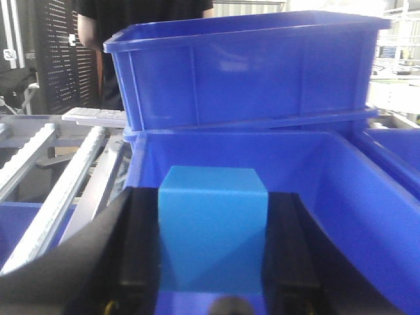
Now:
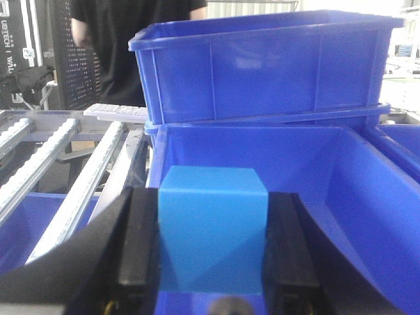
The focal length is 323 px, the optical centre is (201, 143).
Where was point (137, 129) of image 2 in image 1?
[119, 134]
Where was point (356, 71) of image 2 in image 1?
[342, 74]
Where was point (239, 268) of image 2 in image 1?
moved
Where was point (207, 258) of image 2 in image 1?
moved
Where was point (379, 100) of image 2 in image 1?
[366, 104]
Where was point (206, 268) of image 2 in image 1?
moved
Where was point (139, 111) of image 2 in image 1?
[121, 115]
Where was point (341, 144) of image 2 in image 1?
[328, 149]
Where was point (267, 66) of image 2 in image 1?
[251, 69]
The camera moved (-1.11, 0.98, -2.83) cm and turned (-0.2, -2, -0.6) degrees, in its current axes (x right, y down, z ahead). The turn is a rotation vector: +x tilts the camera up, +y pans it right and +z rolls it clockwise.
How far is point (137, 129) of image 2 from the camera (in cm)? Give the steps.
Match in image 1: (119, 134)
Lens distortion: small
Corrected for the turn = (119, 134) rotated by (0.2, 2, 0.6) degrees = (131, 132)
Disparity in x = 131 - 137 = -6 px, too small to triangulate
Estimated depth ≈ 93.3 cm
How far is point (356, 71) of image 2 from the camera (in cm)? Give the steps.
Match in image 1: (342, 74)
Lens distortion: small
Corrected for the turn = (342, 74) rotated by (0.2, 2, 0.6) degrees = (356, 73)
Disparity in y = 73 - 71 = 2 px, too small to triangulate
Estimated depth ≈ 59.0 cm
